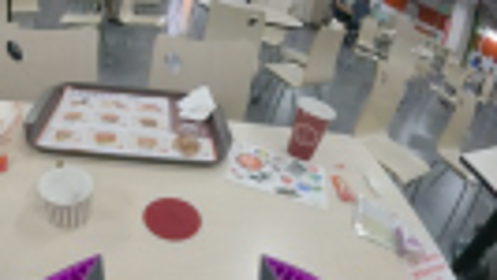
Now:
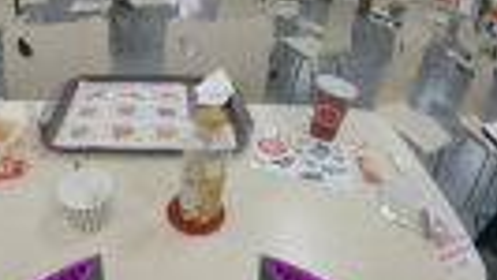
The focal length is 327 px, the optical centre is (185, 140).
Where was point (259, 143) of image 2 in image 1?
[237, 158]
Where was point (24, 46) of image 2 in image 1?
[14, 50]
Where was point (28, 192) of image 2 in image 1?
[9, 187]
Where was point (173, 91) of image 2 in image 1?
[157, 104]
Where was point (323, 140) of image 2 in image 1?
[300, 158]
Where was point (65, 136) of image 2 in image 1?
[49, 137]
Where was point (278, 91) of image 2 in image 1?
[259, 116]
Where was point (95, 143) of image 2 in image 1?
[77, 146]
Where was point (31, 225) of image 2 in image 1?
[10, 219]
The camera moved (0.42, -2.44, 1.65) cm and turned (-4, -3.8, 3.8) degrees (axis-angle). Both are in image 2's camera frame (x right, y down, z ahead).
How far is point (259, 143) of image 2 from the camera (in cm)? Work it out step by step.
In image 1: (237, 158)
Lens distortion: small
Corrected for the turn = (237, 158) rotated by (4, 3.8, -3.8) degrees = (260, 131)
Disparity in y = 131 - 143 = -12 px
Pixels from centre = 131 - 140 = -9 px
Depth = (focal length · move down - pixels from centre · move ahead) / disparity = (327 · (-2.44) - (-9) · 1.65) / (-12) = (-797.88 - (-14.85)) / (-12) = -783.03 / (-12) = 65.3 cm
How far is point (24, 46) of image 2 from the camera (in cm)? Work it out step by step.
In image 1: (14, 50)
Lens distortion: too large to triangulate
Depth by eye ≈ 88.3 cm
